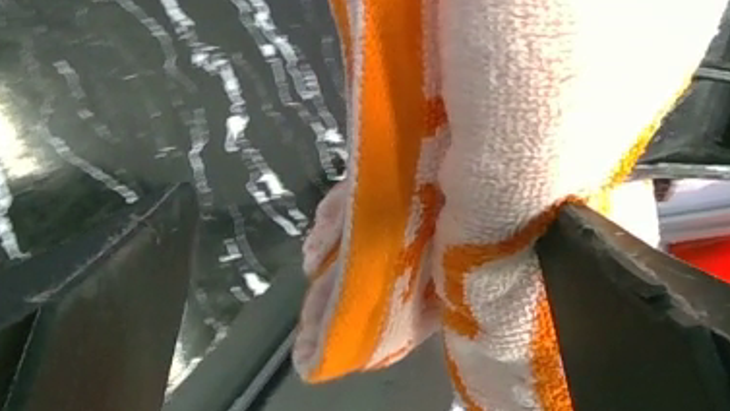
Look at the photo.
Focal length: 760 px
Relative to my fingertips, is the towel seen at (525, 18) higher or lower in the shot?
higher
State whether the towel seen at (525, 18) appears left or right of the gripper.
right
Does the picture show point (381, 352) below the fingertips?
yes
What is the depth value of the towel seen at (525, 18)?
about 0.106m
